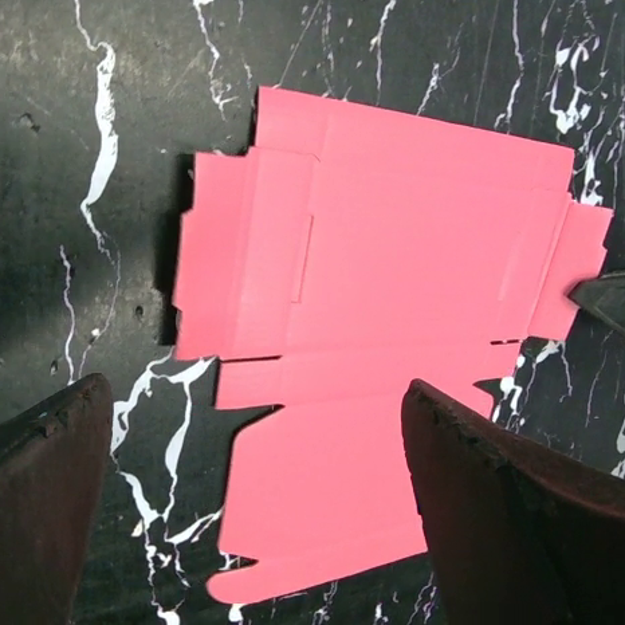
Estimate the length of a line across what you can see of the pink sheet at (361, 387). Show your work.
True size: about 22.6 cm
Endpoints: (321, 582), (418, 118)
Apparent size = sqrt((418 - 321)^2 + (582 - 118)^2) = 474 px
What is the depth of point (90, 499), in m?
0.127
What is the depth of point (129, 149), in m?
0.187
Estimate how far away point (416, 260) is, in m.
0.257
